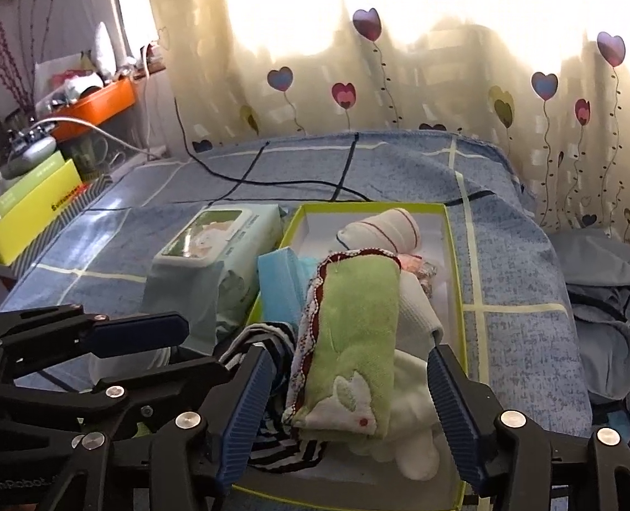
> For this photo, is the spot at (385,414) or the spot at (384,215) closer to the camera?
spot at (385,414)
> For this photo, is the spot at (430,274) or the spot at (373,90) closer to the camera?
spot at (430,274)
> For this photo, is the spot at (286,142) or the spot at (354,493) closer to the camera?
spot at (354,493)
